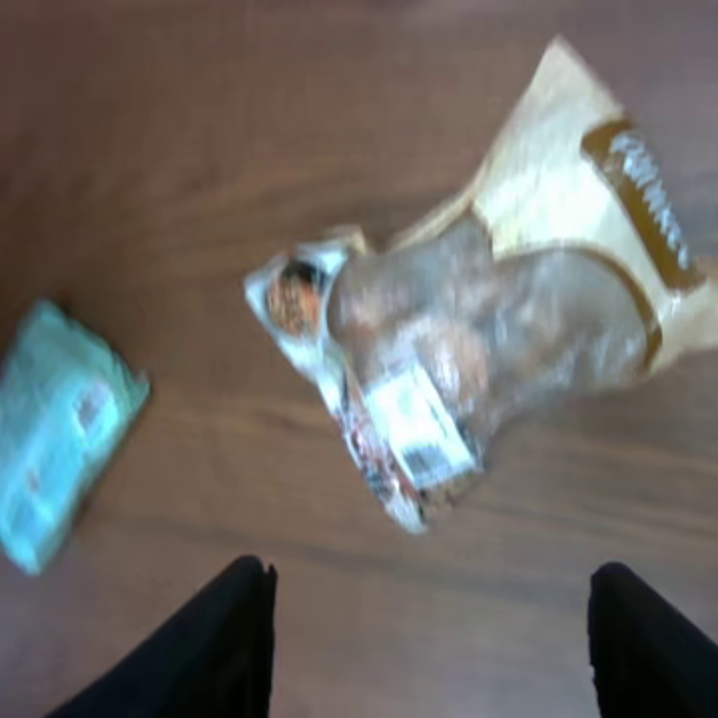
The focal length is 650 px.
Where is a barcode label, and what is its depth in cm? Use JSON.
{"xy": [411, 419], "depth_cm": 28.0}
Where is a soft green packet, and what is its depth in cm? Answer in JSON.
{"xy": [66, 397], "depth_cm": 34.7}
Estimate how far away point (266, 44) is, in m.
0.331
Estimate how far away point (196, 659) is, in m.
0.066
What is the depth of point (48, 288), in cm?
37.6
